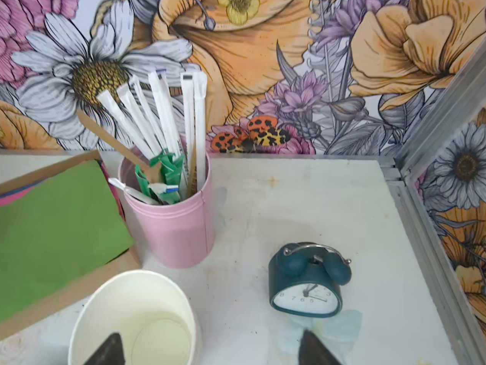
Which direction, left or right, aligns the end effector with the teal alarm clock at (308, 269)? Going by the photo, right.
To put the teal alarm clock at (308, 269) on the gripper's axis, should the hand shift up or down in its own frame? It's down.
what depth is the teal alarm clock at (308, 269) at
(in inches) It's 11.6 in away.
